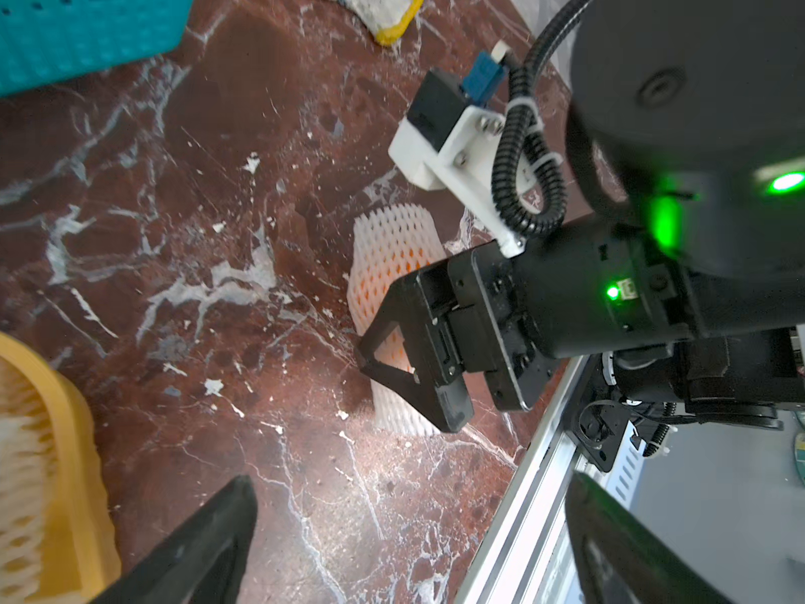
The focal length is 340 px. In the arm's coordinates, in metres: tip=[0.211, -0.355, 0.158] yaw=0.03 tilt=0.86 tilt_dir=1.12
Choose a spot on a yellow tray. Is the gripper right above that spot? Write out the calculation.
Yellow tray: pixel (77, 418)
Going straight down, the gripper lands at: (302, 441)
Gap right in the image ≈ -0.098 m
Gap up in the image ≈ 0.018 m
Image right, in the arm's axes = (cos(yaw), sin(yaw)) = (cos(0.03), sin(0.03)) = (1.000, 0.030)
Image up, in the arm's axes = (-sin(yaw), cos(yaw)) = (-0.030, 1.000)
Move = gap right × image right + gap up × image up = -0.098 × (1.000, 0.030) + 0.018 × (-0.030, 1.000) = (-0.099, 0.015) m
Goal = tip + move = (0.211, -0.355) + (-0.099, 0.015) = (0.112, -0.340) m
Length of the move = √((-0.099)² + 0.015²) = 0.100 m
Lined up (within 0.02 m)? 0.100 ≥ 0.02, so no
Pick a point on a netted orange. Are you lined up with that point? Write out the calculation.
Netted orange: pixel (391, 262)
Going straight down, the gripper lands at: (302, 441)
Gap right in the image ≈ 0.033 m
Gap up in the image ≈ 0.100 m
Image right, in the arm's axes = (cos(yaw), sin(yaw)) = (cos(0.03), sin(0.03)) = (1.000, 0.030)
Image up, in the arm's axes = (-sin(yaw), cos(yaw)) = (-0.030, 1.000)
Move = gap right × image right + gap up × image up = 0.033 × (1.000, 0.030) + 0.100 × (-0.030, 1.000) = (0.030, 0.101) m
Goal = tip + move = (0.211, -0.355) + (0.030, 0.101) = (0.241, -0.254) m
Length of the move = √(0.030² + 0.101²) = 0.105 m
Lined up (within 0.02 m)? 0.105 ≥ 0.02, so no
